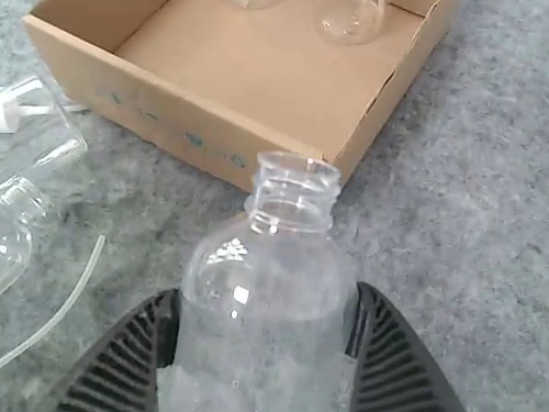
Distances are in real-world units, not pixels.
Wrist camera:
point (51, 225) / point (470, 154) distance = 8.3 in
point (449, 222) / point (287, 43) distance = 5.7 in
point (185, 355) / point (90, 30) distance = 7.9 in
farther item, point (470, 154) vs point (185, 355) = point (470, 154)
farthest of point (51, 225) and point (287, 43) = point (287, 43)
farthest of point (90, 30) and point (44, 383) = point (90, 30)
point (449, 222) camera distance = 9.2 in
